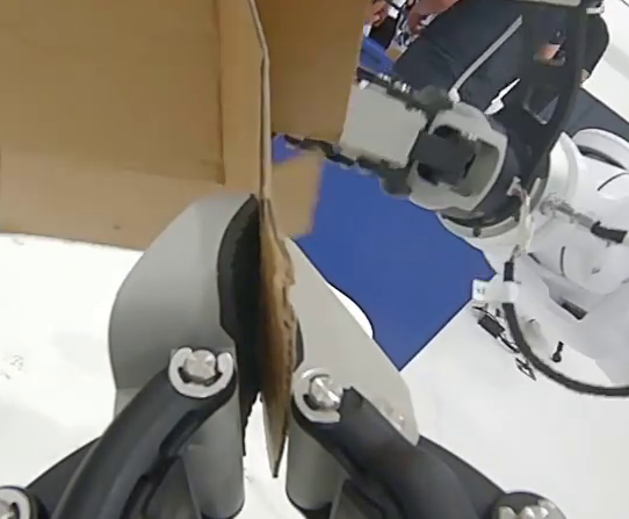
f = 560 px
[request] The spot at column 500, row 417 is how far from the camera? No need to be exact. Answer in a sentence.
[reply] The estimated depth of the spot at column 500, row 417 from the camera is 265 cm.
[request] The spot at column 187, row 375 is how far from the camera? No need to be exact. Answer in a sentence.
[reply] The estimated depth of the spot at column 187, row 375 from the camera is 9 cm.
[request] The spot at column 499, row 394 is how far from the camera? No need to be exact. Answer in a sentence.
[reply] The estimated depth of the spot at column 499, row 394 from the camera is 283 cm.
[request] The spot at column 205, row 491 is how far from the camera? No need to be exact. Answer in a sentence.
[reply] The estimated depth of the spot at column 205, row 491 from the camera is 9 cm.
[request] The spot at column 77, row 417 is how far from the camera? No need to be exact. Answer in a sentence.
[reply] The estimated depth of the spot at column 77, row 417 from the camera is 37 cm.
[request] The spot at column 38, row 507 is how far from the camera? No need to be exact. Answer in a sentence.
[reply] The estimated depth of the spot at column 38, row 507 from the camera is 7 cm.
